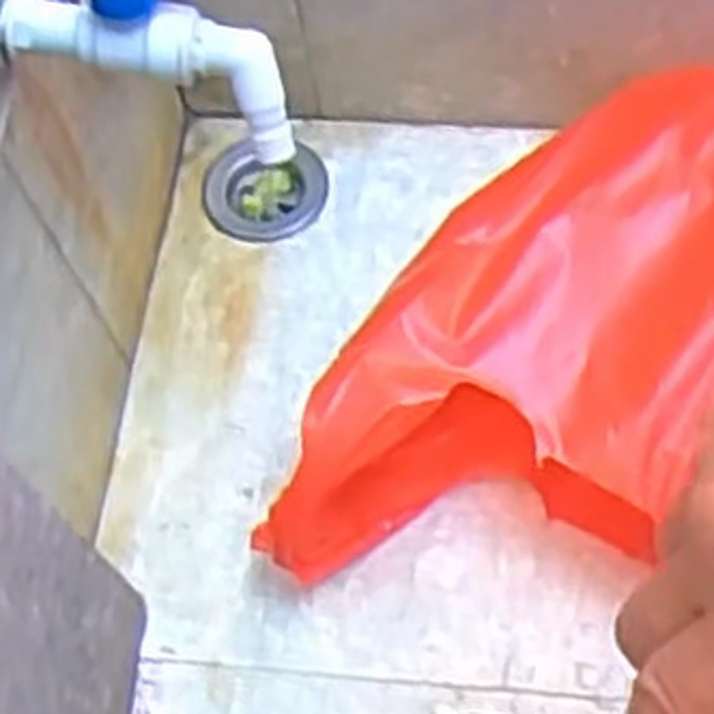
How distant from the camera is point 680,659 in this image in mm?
336

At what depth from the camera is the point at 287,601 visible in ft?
2.172

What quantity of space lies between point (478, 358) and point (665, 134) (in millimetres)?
140

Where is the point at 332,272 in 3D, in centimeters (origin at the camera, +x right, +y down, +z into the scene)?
(-1.2, -4.2, 73.6)

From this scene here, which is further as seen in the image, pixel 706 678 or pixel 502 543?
pixel 502 543

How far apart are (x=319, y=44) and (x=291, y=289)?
12.1 cm

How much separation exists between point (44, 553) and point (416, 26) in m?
0.310

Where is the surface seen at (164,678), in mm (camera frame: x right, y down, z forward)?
(-84, 140, 649)

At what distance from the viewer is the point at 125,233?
0.703 m

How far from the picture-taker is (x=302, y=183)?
0.769 metres

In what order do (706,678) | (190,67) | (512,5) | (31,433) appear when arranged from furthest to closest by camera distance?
(512,5) > (31,433) > (190,67) > (706,678)

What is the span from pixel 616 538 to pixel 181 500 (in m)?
0.201

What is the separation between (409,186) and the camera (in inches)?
30.05

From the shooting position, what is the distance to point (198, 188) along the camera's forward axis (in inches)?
30.35

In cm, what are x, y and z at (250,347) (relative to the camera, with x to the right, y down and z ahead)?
(-5.2, -0.5, 72.3)

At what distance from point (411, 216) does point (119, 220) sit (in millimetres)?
152

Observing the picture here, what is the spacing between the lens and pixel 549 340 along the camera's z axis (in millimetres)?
617

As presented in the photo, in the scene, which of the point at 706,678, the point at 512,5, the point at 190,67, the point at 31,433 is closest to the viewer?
the point at 706,678

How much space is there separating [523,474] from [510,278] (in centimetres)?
9.4

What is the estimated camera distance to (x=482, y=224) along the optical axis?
65.5cm

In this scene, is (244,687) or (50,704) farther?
(244,687)

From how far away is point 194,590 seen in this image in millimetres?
670

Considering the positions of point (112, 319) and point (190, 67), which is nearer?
point (190, 67)
